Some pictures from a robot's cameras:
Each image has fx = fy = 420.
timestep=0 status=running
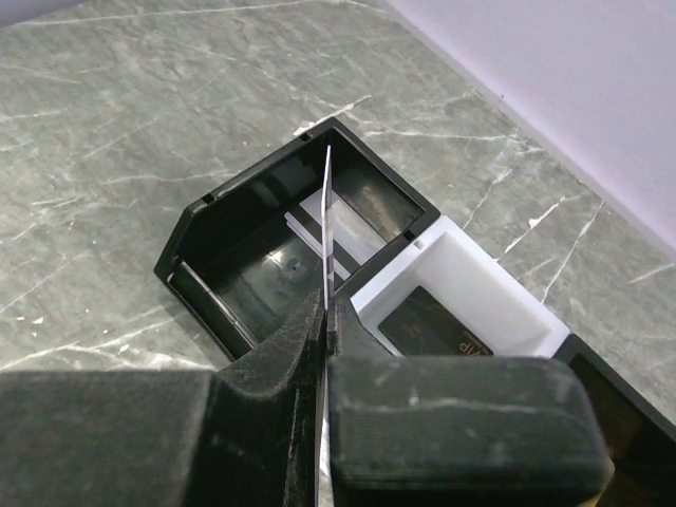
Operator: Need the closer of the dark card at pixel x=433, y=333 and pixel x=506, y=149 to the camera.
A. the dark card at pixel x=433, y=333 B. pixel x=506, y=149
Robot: A
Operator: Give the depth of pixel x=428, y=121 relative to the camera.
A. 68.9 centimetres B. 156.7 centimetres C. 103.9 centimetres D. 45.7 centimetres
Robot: D
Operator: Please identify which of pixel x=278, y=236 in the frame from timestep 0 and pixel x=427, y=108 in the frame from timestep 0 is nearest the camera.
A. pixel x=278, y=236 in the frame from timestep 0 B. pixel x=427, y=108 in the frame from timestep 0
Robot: A
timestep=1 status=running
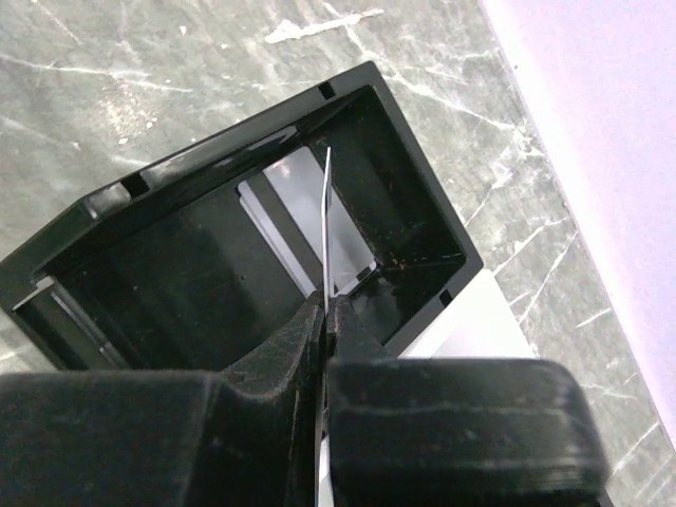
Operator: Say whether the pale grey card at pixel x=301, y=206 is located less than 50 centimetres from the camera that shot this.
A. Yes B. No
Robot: A
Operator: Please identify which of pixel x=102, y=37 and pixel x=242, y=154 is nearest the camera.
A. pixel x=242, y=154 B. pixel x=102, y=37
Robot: A
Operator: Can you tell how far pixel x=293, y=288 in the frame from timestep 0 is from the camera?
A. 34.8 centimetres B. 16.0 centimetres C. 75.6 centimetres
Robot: A
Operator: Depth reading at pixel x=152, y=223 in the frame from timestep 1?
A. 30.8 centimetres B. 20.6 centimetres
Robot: B
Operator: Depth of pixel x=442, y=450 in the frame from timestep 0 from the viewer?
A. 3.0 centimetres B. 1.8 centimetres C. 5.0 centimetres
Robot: A
